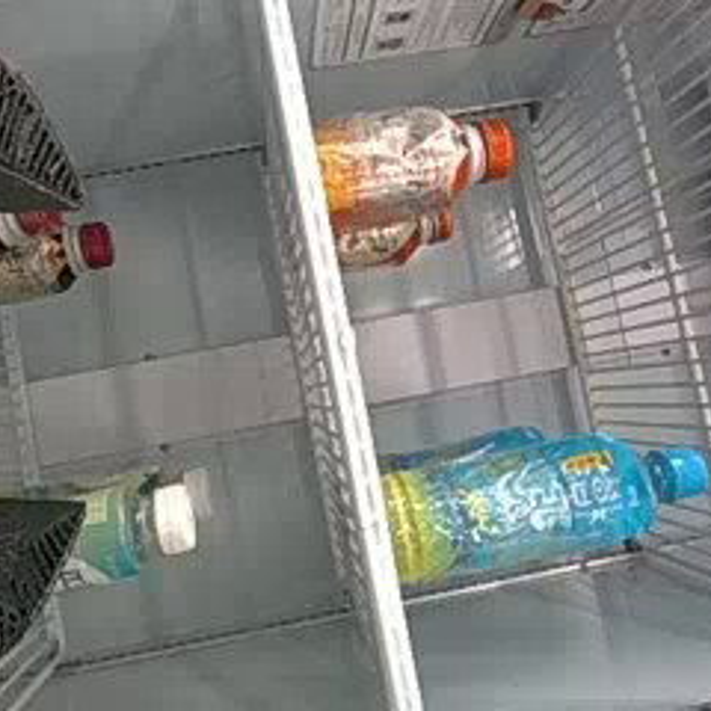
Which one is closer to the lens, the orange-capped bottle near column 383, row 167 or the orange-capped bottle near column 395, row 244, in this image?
The orange-capped bottle near column 383, row 167
